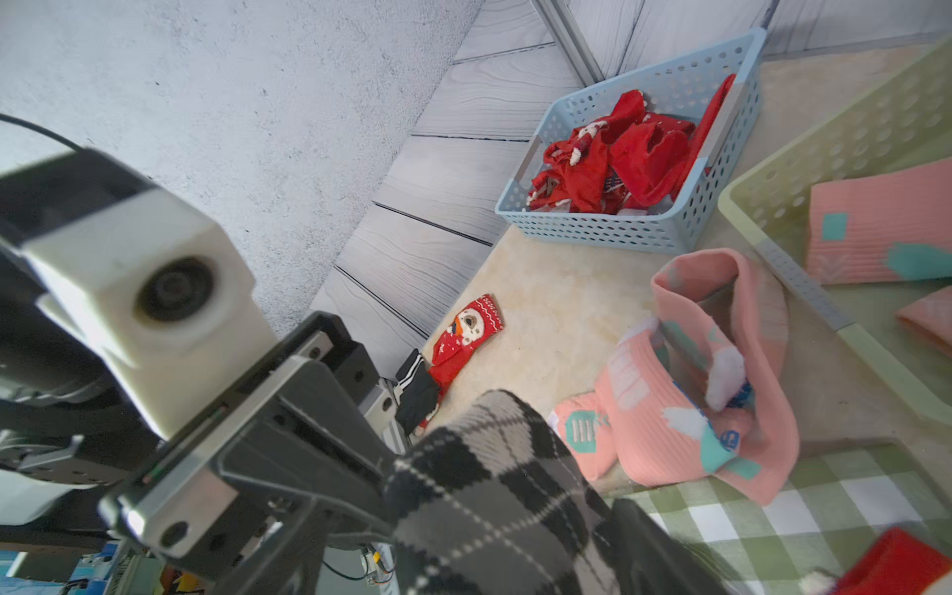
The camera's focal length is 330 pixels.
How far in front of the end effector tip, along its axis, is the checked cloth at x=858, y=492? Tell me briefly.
About 8.5 cm, forward only.
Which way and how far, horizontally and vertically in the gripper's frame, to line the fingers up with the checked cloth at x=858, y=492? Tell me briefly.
Go 25.1 cm to the right and 10.3 cm down.
